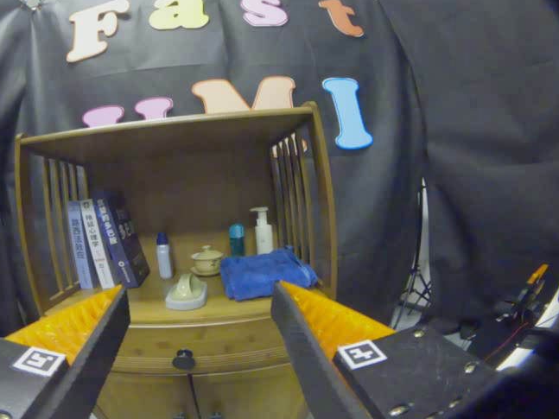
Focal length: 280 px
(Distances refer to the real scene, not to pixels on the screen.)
Query: How far apart, point to point, are point (51, 98) and point (337, 203)?
Result: The distance is about 102.4 centimeters.
Query: is point (168, 9) further away than 140 centimeters from cam
(Y/N)
Result: N
Query: I'd like to know the distance between point (428, 123) and point (356, 61).
Result: It's about 39.3 centimeters.
Query: Guess how far point (29, 144) is from the lens.
Result: I'd estimate 37.7 centimeters.
Query: What's the distance from my viewpoint to point (200, 357)?
Result: 41.4 centimeters or so.
